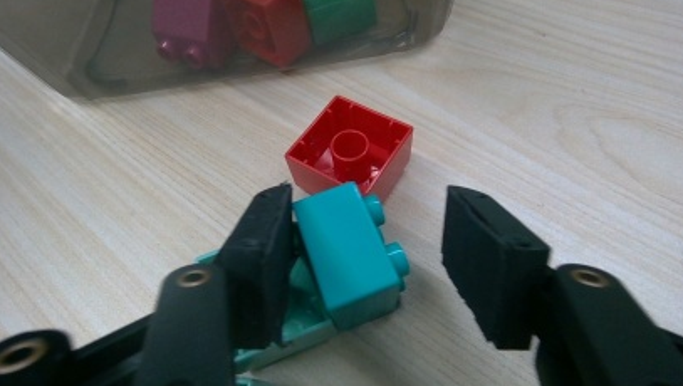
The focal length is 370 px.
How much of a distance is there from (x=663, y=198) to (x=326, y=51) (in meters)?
0.141

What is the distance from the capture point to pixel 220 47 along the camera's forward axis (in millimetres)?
155

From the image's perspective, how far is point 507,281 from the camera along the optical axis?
68 millimetres

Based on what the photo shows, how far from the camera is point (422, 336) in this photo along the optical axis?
111mm

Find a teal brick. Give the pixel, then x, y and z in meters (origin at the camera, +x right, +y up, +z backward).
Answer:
[349, 255], at (0.002, -0.014, -0.083)

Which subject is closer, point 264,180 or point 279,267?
point 279,267

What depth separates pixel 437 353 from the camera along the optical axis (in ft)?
0.356

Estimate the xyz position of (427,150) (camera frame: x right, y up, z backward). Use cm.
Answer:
(3.4, 1.7, -14.5)

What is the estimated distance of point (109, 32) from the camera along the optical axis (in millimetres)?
140

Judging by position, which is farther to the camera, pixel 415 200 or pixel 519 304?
pixel 415 200

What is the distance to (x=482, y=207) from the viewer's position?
0.082 metres

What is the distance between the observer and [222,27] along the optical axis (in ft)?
0.476

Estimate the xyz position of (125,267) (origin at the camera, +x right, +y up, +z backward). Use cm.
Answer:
(-7.9, -2.7, -13.2)

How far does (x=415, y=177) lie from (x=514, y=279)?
0.075 meters

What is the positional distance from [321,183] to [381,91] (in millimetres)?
72

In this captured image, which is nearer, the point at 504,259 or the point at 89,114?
the point at 504,259

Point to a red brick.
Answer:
(349, 155)

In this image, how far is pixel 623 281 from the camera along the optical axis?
0.374ft

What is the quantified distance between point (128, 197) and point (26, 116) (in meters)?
0.085
